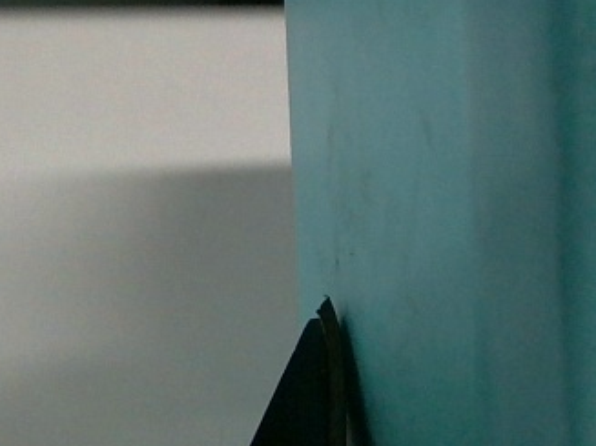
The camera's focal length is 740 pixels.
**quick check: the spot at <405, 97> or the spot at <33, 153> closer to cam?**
Looking at the spot at <405, 97> and the spot at <33, 153>, what sits nearer the lens is the spot at <405, 97>.

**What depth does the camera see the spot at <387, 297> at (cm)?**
From where the picture was taken, the spot at <387, 297> is about 8.0 centimeters away.

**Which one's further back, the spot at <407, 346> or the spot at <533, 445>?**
Of the spot at <407, 346> and the spot at <533, 445>, the camera is farther from the spot at <407, 346>.

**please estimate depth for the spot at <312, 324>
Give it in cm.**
Measured from the camera, the spot at <312, 324> is 9.9 centimeters away.

